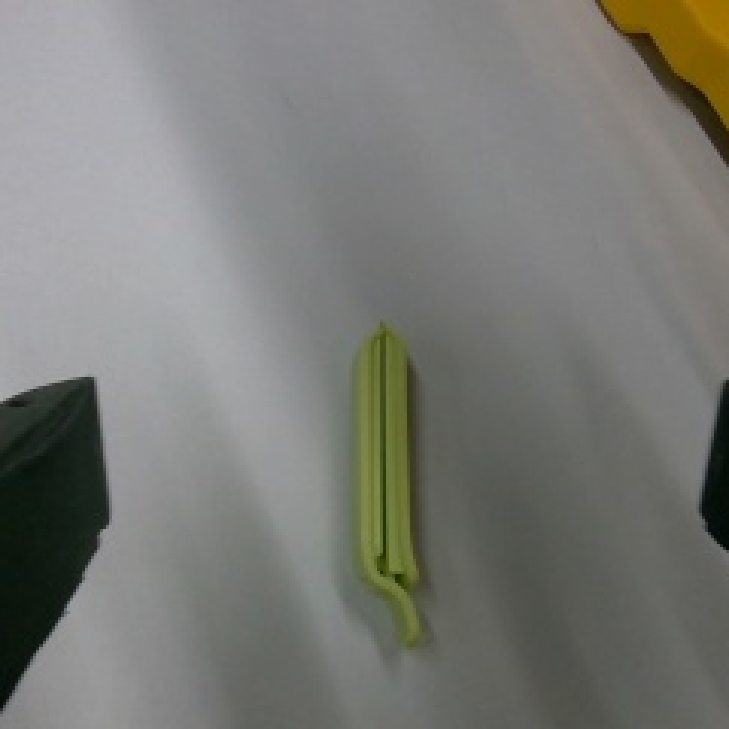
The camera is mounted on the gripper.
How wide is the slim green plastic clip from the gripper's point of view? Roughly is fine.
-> 1 centimeter
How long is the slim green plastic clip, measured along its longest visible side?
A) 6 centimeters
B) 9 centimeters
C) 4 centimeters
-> A
